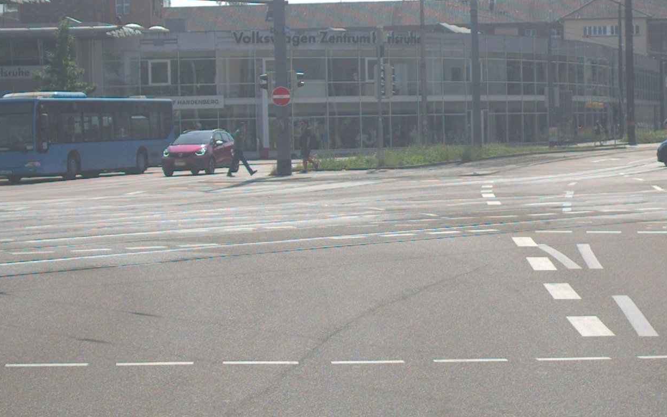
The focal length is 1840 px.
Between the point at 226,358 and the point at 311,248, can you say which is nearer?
the point at 226,358

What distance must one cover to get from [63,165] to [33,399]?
52594mm

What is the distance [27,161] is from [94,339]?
163ft

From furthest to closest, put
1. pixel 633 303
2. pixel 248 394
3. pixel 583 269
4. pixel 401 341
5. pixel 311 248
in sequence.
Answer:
pixel 311 248 > pixel 583 269 > pixel 633 303 > pixel 401 341 > pixel 248 394

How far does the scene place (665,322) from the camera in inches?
584

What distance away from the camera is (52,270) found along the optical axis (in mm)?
20344

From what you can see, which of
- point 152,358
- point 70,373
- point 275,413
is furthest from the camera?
point 152,358

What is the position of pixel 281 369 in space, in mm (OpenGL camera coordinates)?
(-336, -1037, -11969)

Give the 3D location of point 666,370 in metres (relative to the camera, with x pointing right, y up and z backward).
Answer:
(2.16, -1.04, -11.89)

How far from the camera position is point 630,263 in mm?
20250

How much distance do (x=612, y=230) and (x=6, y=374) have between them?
47.5 feet

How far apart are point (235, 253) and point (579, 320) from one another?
25.1ft

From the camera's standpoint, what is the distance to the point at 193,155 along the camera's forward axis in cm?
6305

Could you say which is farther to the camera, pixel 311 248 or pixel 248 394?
pixel 311 248

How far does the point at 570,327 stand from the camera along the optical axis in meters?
14.5

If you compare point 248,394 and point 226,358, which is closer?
point 248,394

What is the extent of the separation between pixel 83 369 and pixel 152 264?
27.7 ft

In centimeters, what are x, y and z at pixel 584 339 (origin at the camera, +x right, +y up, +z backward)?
(189, -98, -1382)

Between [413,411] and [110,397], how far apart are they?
1.86 metres

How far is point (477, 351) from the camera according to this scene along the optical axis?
13057 mm

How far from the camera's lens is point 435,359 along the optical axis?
12508 millimetres

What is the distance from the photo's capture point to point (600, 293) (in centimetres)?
1728

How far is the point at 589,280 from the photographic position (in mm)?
18529
